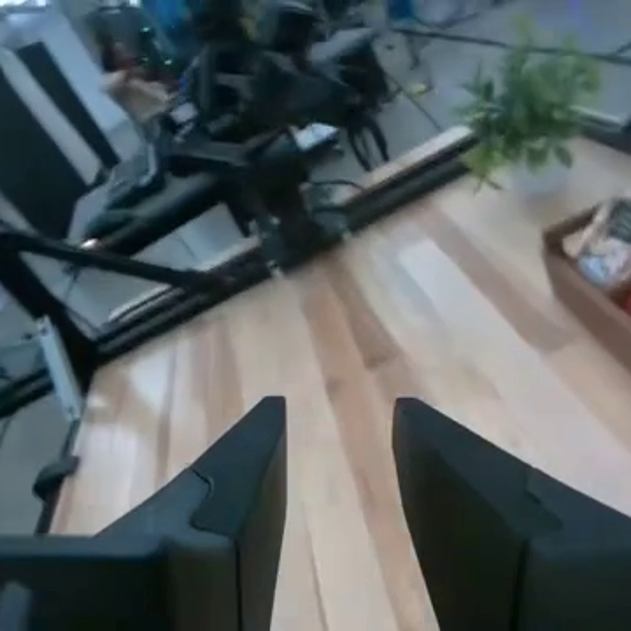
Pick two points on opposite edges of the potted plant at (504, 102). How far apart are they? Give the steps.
True size ≈ 13.1 cm
Opposite edges: (464, 88), (577, 130)
Size in the image = √((577 − 464)² + (130 − 88)²) = 121 px
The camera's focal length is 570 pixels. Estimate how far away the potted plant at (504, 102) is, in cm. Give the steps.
Distance from the camera = focal length × true size ÷ size in the image = 570 × 13.1 ÷ 121 = 61.7 cm
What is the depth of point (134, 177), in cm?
128.7
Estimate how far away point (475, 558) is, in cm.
7.0
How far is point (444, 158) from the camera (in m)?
0.791
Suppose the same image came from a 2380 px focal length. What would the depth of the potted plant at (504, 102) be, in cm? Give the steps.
Distance from the camera = focal length × true size ÷ size in the image = 2380 × 13.1 ÷ 121 = 257.7 cm
